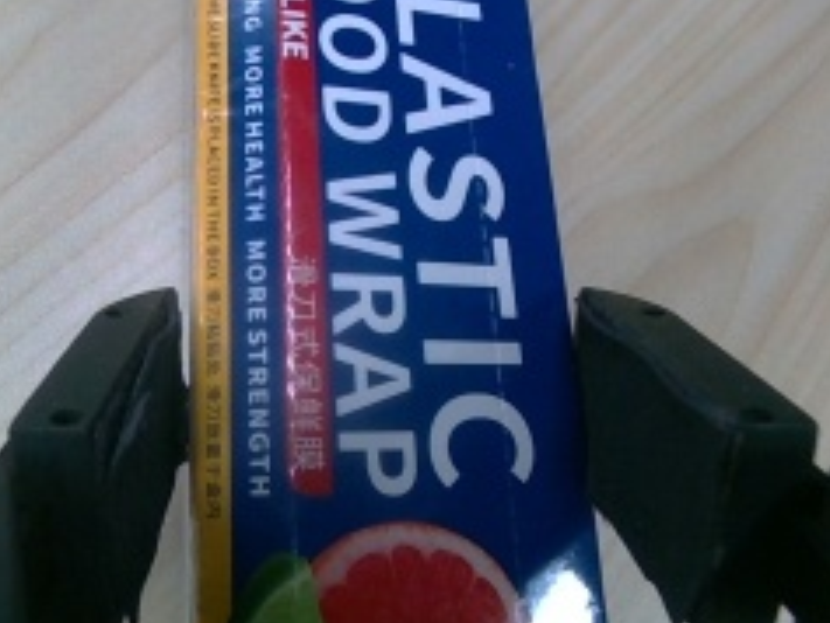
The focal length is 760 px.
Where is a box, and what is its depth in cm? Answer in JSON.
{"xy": [400, 596], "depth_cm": 7.5}
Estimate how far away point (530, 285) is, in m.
0.09
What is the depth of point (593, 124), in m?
0.17
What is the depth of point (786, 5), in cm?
19.3
